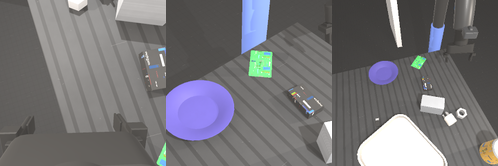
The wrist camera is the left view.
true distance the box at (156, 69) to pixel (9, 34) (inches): 51
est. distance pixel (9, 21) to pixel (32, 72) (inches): 21
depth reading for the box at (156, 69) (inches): 9
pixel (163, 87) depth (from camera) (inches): 9
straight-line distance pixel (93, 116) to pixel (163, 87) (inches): 5
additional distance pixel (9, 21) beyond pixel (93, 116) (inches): 37
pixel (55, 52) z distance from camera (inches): 10
